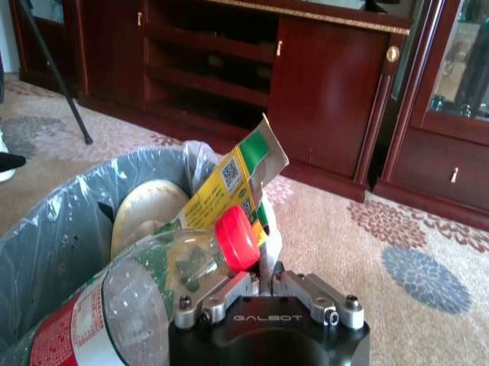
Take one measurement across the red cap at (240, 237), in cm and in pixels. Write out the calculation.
True size: about 2.4 cm
Edge pixels: (219, 246), (254, 232)
Size in pixels = sqrt((254 - 219)^2 + (246 - 232)^2) = 38 px
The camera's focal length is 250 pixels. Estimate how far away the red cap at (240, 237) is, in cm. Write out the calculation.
Distance from the camera = focal length * true size / size in pixels = 250 * 2.4 / 38 = 15.8 cm
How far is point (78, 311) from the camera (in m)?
0.150
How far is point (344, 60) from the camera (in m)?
1.038
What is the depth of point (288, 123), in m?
1.188
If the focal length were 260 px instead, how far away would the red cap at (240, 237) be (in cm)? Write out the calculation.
Distance from the camera = focal length * true size / size in pixels = 260 * 2.4 / 38 = 16.4 cm
